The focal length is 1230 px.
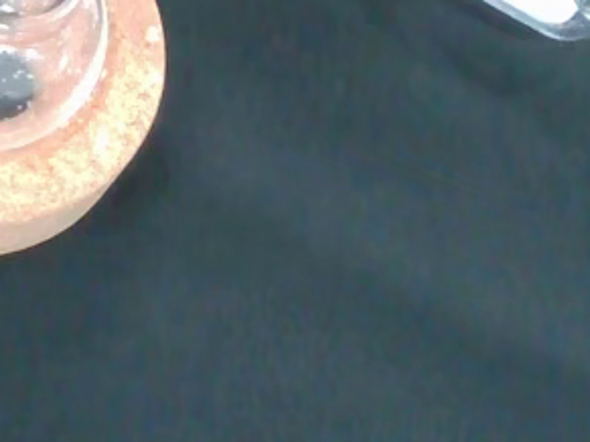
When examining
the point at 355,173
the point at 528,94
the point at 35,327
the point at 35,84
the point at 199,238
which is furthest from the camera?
the point at 528,94

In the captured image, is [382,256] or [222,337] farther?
[382,256]

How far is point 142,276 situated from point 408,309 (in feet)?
0.218

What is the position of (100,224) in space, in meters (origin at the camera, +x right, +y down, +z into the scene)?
(-0.043, 0.001, 0.275)

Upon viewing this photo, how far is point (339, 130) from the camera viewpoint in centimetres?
30.5

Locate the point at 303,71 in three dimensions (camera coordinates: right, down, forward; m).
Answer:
(0.002, -0.037, 0.306)

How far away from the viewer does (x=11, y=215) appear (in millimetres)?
240

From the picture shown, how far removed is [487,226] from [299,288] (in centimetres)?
5.5

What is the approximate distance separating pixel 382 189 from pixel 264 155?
1.23 inches

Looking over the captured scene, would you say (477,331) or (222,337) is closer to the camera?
(222,337)

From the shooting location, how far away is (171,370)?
0.272 meters

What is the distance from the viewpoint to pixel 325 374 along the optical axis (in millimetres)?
286

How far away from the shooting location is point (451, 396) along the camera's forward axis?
0.297 metres

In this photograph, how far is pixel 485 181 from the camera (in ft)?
1.043

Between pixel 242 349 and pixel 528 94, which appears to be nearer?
pixel 242 349

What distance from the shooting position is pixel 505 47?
332 mm

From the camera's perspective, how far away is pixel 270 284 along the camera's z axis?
0.287 m

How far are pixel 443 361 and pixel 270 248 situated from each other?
50 mm

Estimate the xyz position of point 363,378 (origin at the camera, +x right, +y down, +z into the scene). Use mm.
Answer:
(16, 37, 290)

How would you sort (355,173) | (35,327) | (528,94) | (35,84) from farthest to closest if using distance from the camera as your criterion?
(528,94)
(355,173)
(35,327)
(35,84)

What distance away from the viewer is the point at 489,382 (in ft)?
0.993

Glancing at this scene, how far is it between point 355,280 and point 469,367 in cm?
3.5
